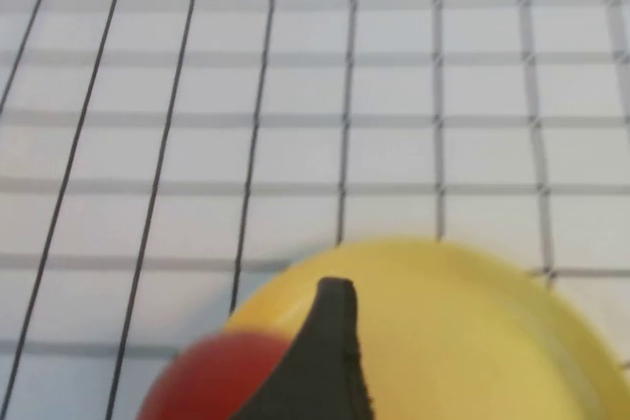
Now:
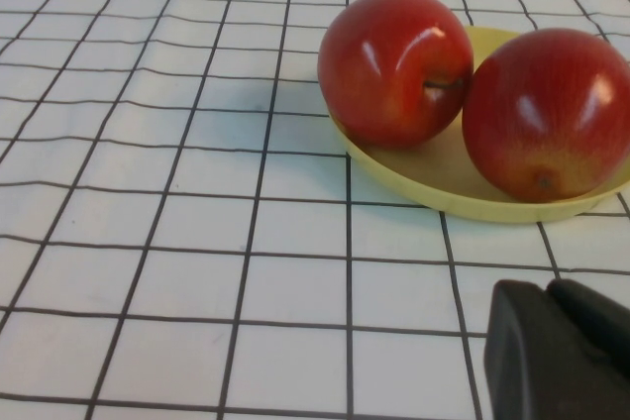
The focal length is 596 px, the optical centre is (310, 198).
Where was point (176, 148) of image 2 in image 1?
out of view
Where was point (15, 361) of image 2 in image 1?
out of view
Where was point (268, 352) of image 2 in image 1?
out of view
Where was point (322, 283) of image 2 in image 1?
out of view
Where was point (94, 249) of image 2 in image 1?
out of view
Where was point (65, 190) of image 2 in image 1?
out of view
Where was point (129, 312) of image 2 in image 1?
out of view
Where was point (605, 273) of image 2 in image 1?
out of view
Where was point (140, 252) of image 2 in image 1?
out of view
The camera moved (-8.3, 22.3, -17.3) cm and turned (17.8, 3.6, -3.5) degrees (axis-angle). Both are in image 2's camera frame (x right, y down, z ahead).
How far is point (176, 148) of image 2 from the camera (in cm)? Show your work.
Same point in image 1: out of view, so can't triangulate
Depth by eye ≈ 35.4 cm
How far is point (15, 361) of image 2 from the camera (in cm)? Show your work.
Same point in image 1: out of view, so can't triangulate
Depth by eye ≈ 24.7 cm
